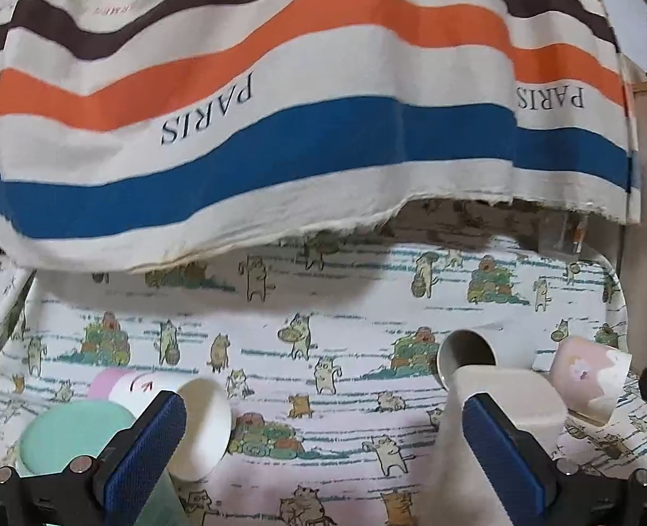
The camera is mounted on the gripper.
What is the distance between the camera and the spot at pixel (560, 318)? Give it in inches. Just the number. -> 16
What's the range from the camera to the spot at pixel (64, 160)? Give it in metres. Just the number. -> 0.27
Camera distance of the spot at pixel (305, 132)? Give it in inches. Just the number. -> 10
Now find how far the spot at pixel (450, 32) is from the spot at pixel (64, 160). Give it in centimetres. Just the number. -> 46
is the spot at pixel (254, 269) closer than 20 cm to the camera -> no
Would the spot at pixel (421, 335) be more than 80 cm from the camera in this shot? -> no
